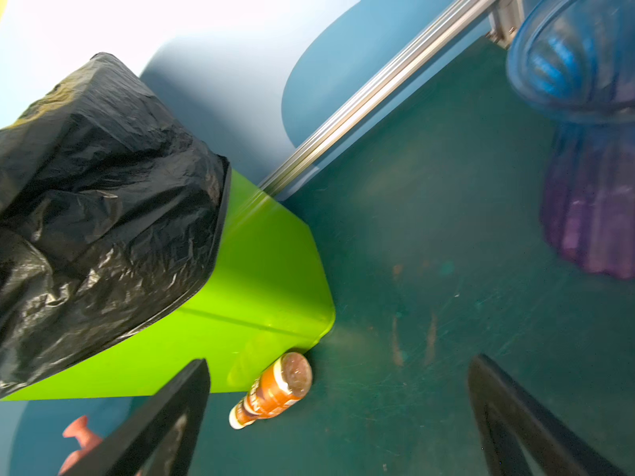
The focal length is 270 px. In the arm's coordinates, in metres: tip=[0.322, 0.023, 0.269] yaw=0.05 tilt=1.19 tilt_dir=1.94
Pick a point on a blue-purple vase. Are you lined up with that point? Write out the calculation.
Blue-purple vase: pixel (622, 185)
Where the gripper would land, going straight down: (492, 400)
Gap right in the image ≈ 0.131 m
Gap up in the image ≈ 0.094 m
Image right, in the arm's axes = (cos(yaw), sin(yaw)) = (cos(0.05), sin(0.05)) = (0.999, 0.050)
Image up, in the arm's axes = (-sin(yaw), cos(yaw)) = (-0.050, 0.999)
Move = gap right * image right + gap up * image up = 0.131 * (0.999, 0.050) + 0.094 * (-0.050, 0.999) = (0.126, 0.100) m
New position = tip + move = (0.322, 0.023) + (0.126, 0.100) = (0.448, 0.123) m
Distance to move = sqrt(0.126^2 + 0.100^2) = 0.161 m
Lined up (within 0.02 m)? 0.161 >= 0.02, so no
